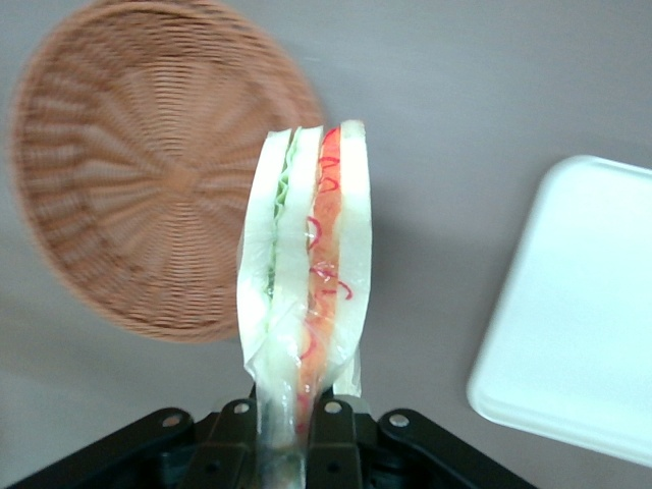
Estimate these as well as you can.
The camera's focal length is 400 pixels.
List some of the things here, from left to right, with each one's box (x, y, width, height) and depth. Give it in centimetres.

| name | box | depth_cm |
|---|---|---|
| brown wicker basket | [12, 0, 310, 342] | 36.9 |
| white plastic tray | [468, 156, 184, 311] | 37.9 |

